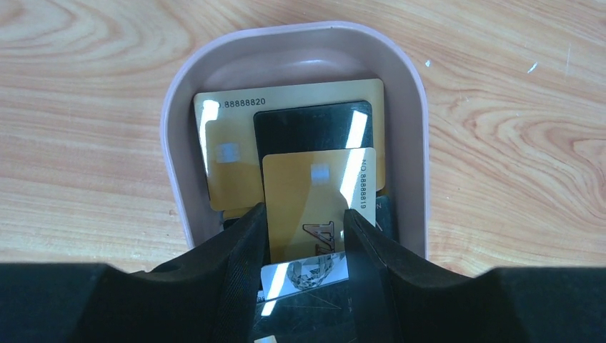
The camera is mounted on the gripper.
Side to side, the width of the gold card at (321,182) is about 51 millimetres.
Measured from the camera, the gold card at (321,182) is 141 millimetres away.
